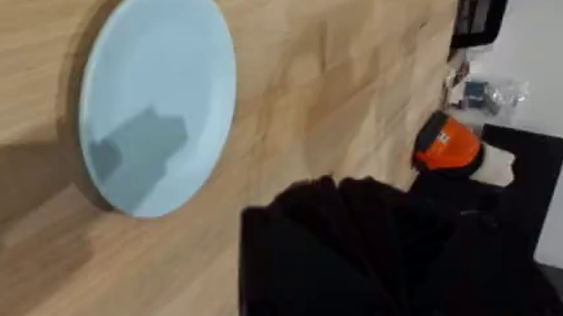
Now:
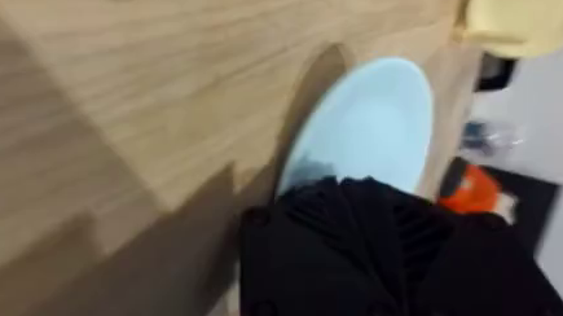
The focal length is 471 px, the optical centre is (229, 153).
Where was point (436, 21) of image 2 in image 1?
out of view
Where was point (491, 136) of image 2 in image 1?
[493, 95]
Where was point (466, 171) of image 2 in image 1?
[445, 126]
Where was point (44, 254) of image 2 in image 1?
out of view
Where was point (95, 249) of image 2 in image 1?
out of view
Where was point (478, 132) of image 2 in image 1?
[482, 91]
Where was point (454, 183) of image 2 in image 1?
[433, 137]
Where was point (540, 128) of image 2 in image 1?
[542, 84]
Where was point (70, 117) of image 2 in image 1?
out of view
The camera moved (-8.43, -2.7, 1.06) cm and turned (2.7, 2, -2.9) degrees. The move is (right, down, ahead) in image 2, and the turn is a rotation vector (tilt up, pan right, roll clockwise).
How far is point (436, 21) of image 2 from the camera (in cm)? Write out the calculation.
In image 1: out of view, so can't triangulate
Depth by eye ~ 41.5 cm
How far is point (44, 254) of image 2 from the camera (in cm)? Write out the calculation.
In image 1: out of view, so can't triangulate
Depth by eye ~ 8.9 cm
